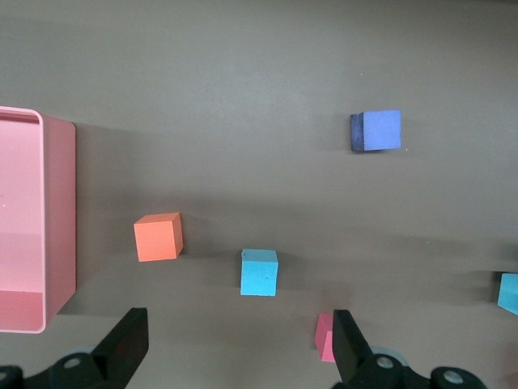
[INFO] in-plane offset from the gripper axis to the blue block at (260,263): 0.8 cm right; 7.3 cm down
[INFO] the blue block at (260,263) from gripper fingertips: 34.5 cm
